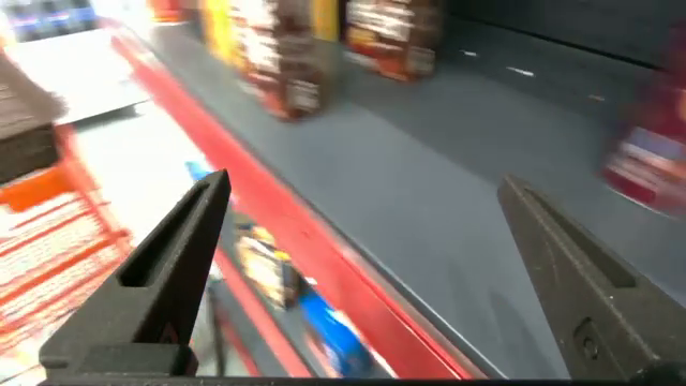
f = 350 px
point-to-point distance the surface at (460,15)–the surface at (654,238) (m) = 0.319
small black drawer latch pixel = no small black drawer latch in view
pixel of the grey shelf = (450,139)
